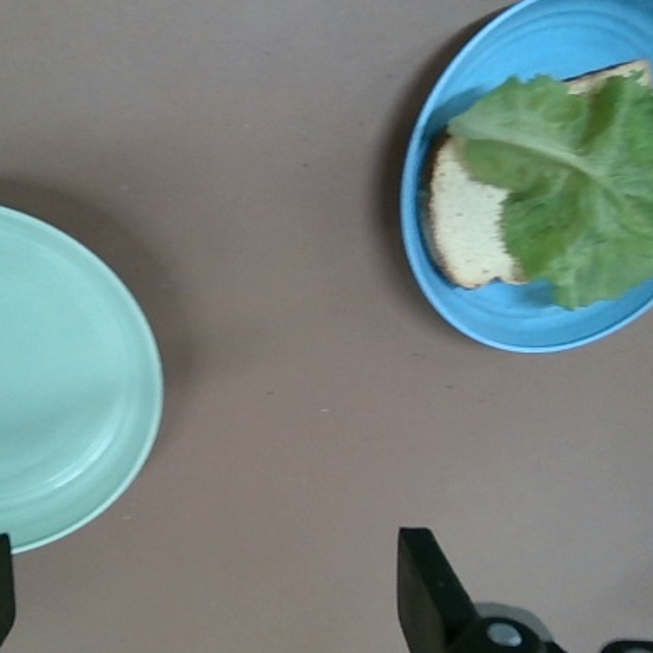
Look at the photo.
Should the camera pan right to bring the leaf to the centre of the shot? Yes
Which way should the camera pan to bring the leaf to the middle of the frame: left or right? Right
